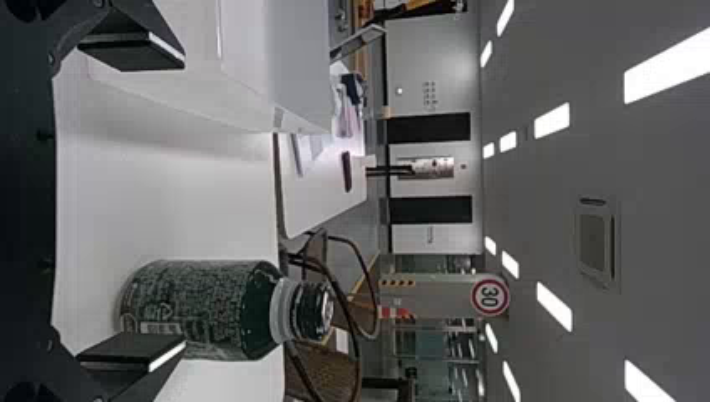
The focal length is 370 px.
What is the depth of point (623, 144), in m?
3.04
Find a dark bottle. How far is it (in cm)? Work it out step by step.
Location: (228, 304)
Edges: (226, 262), (226, 360)
Size in the image = 360 − 262 = 98 px
Real size ≈ 6.3 cm
Distance = focal length × real size ÷ size in the image = 370 × 6.3 ÷ 98 = 23.8 cm
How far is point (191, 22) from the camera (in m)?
0.20
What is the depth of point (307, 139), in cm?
96.0
